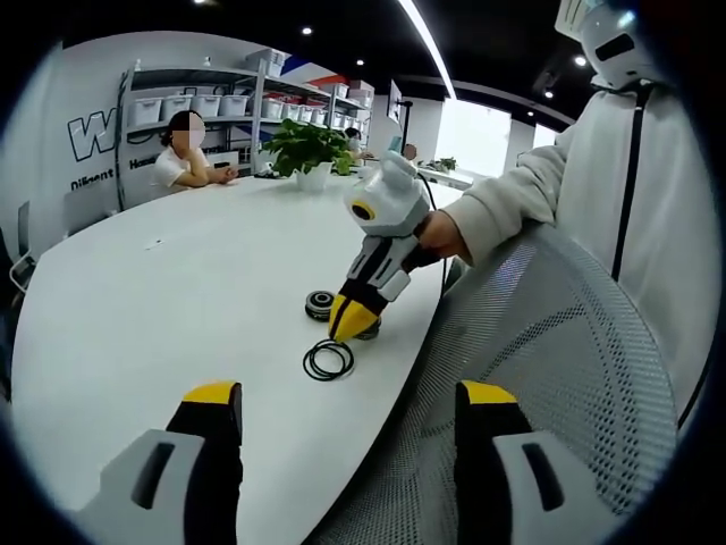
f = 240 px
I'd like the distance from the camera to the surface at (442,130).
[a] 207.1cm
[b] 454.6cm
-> b
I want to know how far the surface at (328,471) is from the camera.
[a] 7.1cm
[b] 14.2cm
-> b
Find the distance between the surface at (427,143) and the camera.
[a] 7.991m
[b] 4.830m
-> b
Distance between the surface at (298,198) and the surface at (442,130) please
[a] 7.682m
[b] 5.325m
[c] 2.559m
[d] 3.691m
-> b
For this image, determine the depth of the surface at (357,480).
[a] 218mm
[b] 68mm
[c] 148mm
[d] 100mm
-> c
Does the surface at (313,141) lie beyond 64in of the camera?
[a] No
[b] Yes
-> a
